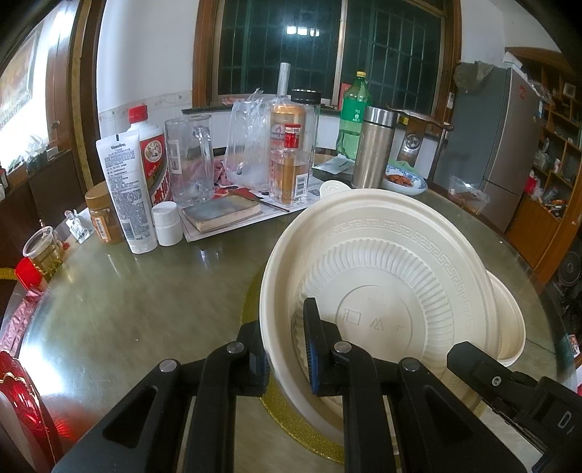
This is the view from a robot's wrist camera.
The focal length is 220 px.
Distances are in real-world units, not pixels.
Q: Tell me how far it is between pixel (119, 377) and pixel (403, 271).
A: The Euclidean distance from pixel (119, 377) to pixel (403, 271) measures 27.2 cm.
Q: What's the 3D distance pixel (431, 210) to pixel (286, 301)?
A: Going straight from pixel (431, 210) to pixel (286, 301) covers 11.3 cm.
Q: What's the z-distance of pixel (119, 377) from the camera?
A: Seen from the camera, pixel (119, 377) lies at a depth of 14.4 cm.
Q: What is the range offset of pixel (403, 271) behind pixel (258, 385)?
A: The depth offset of pixel (403, 271) relative to pixel (258, 385) is 7.8 cm.
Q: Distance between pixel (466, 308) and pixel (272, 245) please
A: Straight-line distance, pixel (466, 308) to pixel (272, 245): 24.7 cm.
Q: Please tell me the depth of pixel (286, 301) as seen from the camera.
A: The camera is separated from pixel (286, 301) by 9.5 cm.
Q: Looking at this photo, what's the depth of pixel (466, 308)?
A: Pixel (466, 308) sits 10.8 cm from the camera.
